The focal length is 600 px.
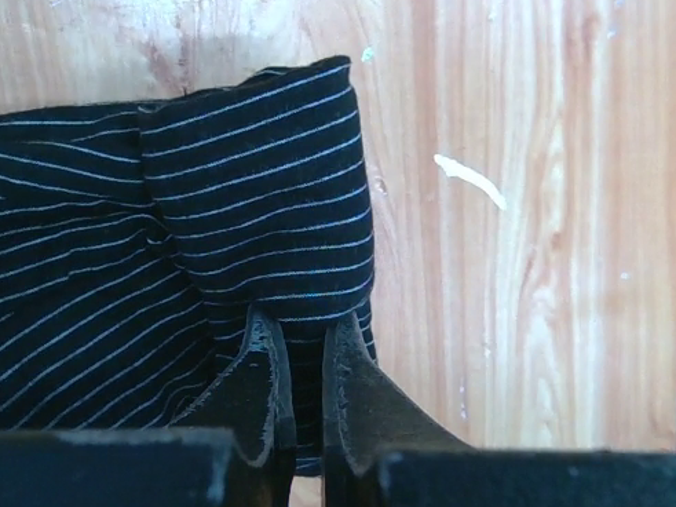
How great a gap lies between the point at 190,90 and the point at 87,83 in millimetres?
25

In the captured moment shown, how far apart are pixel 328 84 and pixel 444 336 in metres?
0.111

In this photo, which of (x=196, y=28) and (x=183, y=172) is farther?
(x=196, y=28)

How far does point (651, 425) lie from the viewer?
0.263 meters

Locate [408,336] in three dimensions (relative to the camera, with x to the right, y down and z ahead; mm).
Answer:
(23, 27, 197)

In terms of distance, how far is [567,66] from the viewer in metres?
0.207

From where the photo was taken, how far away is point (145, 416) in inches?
5.75

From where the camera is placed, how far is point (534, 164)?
20.8 cm

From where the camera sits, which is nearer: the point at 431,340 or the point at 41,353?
the point at 41,353

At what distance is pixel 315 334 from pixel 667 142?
0.185 metres

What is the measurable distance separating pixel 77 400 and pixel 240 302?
48 mm

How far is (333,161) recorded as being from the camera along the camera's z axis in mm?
122

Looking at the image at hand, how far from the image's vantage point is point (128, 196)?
136 millimetres

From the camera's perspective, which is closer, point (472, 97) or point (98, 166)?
point (98, 166)

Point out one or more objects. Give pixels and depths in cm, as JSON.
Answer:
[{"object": "black underwear", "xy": [65, 259], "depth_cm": 13.6}]

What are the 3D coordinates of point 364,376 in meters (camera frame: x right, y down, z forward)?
(0.004, 0.020, 0.099)

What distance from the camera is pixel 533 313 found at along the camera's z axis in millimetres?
220

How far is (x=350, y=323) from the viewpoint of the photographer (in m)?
0.127
